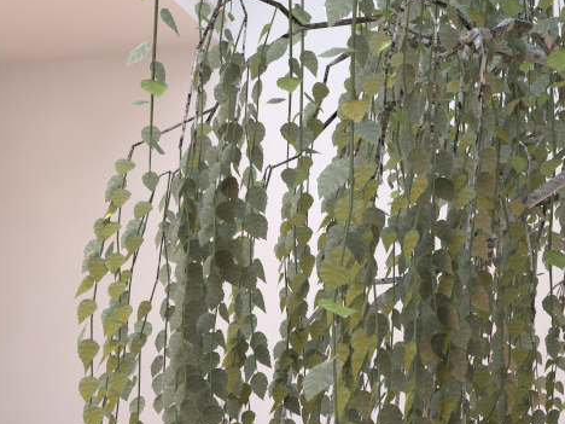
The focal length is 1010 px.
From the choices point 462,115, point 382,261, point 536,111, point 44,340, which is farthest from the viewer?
point 44,340

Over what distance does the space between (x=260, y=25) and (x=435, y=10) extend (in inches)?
118

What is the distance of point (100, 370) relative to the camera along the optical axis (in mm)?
4204

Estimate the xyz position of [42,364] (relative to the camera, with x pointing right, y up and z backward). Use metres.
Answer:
(-0.91, -0.61, -4.30)

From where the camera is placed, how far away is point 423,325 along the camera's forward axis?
2.57 feet

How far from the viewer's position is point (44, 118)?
4.54 m

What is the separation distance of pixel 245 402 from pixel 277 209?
115 inches

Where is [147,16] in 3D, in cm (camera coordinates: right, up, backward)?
(-49, 71, -411)

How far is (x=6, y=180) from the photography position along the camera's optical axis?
4.54 meters

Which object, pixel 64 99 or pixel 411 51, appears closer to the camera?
pixel 411 51

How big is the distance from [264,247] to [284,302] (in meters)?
2.84

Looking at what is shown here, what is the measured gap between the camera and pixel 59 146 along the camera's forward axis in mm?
4487

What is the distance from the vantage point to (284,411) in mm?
1067

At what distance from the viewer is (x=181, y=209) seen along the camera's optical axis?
0.94m

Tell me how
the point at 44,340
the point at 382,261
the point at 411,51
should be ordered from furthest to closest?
the point at 44,340 > the point at 382,261 > the point at 411,51

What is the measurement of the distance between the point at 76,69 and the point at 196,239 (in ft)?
12.2

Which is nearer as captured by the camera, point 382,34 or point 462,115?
point 382,34

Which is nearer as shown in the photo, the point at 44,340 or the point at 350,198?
the point at 350,198

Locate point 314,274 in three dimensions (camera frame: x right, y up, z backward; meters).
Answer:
(0.13, -0.24, -3.98)

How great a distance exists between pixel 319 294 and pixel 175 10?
3.05 metres

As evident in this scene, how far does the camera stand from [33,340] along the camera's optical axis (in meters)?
4.34

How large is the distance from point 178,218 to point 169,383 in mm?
151

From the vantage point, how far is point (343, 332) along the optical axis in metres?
0.81
